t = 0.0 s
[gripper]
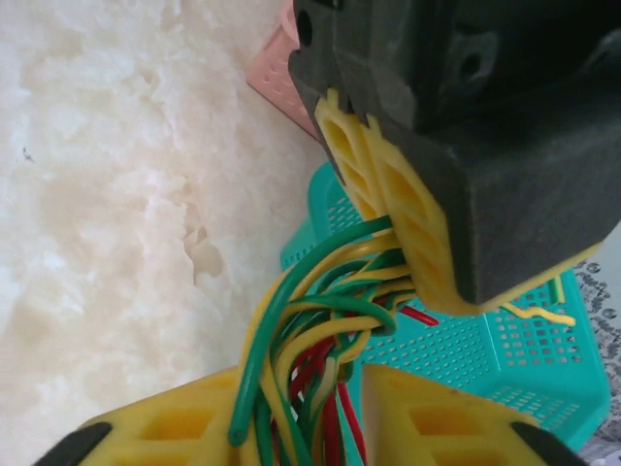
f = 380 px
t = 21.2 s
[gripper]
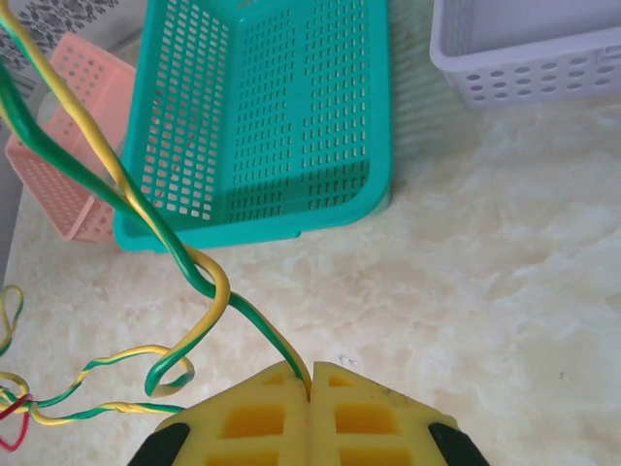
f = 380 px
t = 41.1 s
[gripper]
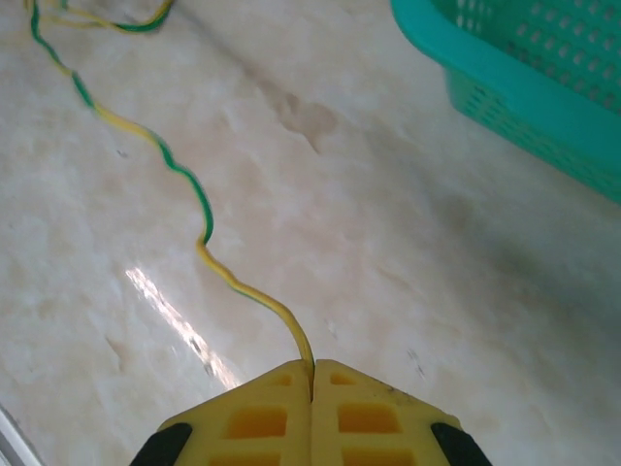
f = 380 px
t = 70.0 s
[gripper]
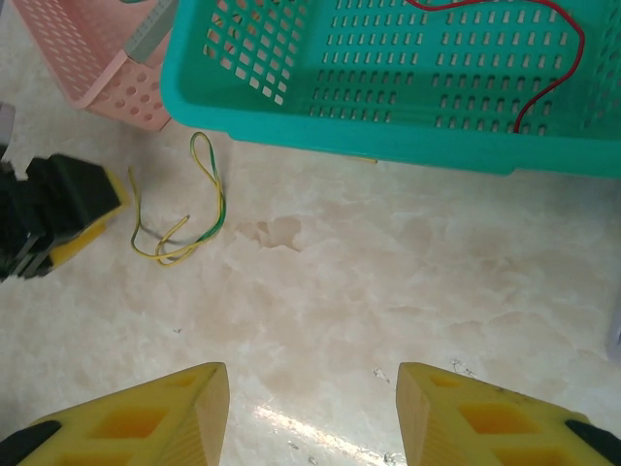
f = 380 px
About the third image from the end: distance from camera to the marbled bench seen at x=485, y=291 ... 27.5 centimetres.
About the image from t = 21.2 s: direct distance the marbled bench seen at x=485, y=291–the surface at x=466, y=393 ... 7.3 centimetres.
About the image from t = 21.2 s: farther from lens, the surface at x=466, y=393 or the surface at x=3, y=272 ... The surface at x=3, y=272.
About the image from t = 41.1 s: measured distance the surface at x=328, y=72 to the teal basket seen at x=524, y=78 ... 14.4 centimetres.
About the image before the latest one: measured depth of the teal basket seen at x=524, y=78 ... 12.3 centimetres.
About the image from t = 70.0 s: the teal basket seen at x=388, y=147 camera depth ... 16.7 centimetres.
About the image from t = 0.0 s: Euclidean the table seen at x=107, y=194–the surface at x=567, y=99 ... 27.3 centimetres.
